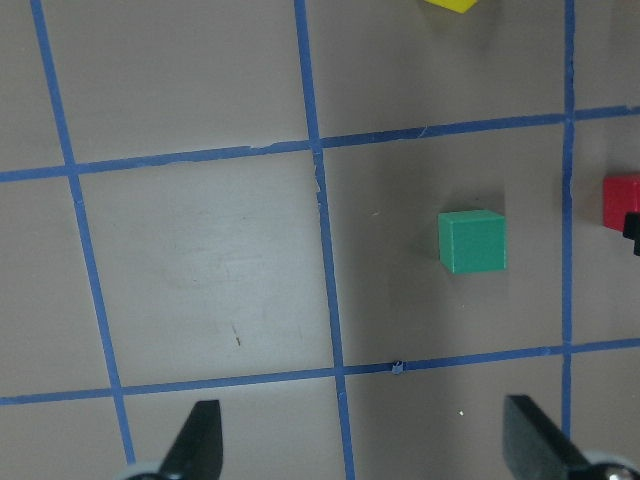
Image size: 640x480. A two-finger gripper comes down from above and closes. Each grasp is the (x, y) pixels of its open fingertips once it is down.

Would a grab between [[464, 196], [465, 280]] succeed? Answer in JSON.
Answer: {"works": true}

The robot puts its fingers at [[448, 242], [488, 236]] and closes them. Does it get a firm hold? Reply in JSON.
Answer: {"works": false, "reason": "too_narrow"}

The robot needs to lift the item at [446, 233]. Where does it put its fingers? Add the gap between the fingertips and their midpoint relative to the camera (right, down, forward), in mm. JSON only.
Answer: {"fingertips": [[429, 246], [507, 233]], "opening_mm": 75, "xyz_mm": [139, -2, 443]}

